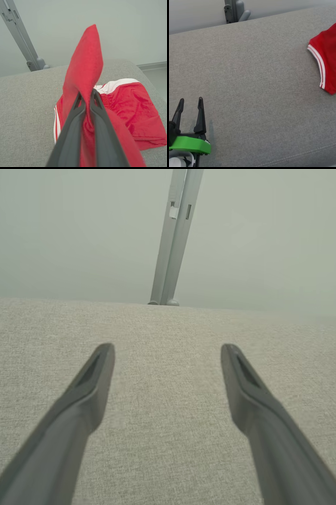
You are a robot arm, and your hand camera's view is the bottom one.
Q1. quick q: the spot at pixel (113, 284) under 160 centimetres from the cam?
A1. yes

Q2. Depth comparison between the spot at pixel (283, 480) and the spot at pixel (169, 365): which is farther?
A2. the spot at pixel (169, 365)

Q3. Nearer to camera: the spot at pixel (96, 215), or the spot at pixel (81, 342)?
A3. the spot at pixel (81, 342)

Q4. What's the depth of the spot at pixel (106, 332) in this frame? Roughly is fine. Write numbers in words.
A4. thirty-three centimetres

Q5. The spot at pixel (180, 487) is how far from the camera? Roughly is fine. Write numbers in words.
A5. nineteen centimetres

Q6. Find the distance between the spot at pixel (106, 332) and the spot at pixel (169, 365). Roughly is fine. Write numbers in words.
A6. nine centimetres

